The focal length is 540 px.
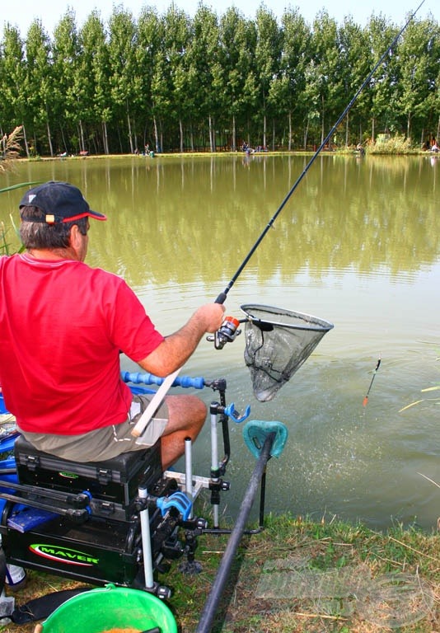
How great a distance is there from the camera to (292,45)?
157 feet

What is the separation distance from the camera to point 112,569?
6.57 feet

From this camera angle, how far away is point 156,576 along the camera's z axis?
2.31 metres

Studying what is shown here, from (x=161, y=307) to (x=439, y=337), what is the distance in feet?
10.4

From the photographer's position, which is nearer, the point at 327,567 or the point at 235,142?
the point at 327,567

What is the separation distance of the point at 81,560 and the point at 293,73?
169 ft

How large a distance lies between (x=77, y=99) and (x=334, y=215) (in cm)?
3966

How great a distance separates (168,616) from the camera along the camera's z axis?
1.76m

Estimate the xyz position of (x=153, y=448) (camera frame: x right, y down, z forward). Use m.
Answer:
(-0.28, 0.55, 2.23)

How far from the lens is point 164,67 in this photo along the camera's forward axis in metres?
46.7

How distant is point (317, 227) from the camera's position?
35.4ft

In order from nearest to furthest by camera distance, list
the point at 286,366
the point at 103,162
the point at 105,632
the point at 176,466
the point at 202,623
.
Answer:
the point at 202,623, the point at 105,632, the point at 286,366, the point at 176,466, the point at 103,162

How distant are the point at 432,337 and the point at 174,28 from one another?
162 feet

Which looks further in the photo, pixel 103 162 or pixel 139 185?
pixel 103 162

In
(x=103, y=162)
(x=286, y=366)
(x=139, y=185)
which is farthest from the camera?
(x=103, y=162)

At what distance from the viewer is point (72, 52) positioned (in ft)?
150

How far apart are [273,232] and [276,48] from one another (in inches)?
1755

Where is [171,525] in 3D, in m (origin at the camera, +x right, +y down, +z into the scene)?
(-0.19, 0.83, 2.14)

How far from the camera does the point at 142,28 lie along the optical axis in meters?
46.6

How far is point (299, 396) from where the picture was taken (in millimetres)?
4332

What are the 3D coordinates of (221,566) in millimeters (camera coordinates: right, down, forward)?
(4, 775, 1666)

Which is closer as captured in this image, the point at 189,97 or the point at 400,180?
the point at 400,180

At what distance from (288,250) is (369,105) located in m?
42.0
